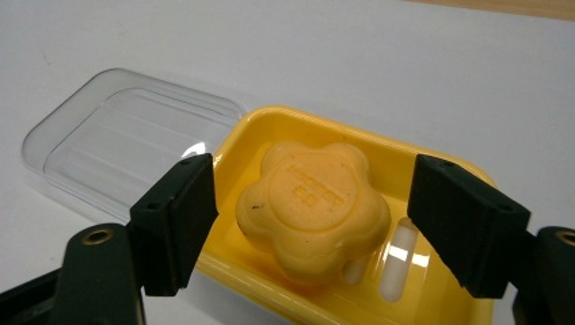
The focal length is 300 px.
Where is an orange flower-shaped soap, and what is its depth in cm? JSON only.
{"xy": [313, 211], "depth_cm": 11.6}
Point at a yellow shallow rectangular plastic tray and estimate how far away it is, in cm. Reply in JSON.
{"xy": [434, 302], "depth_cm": 12.8}
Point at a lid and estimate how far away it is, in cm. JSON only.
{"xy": [134, 122], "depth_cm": 21.6}
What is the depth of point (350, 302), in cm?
13.2
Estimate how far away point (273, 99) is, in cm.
21.7
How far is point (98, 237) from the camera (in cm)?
6.4
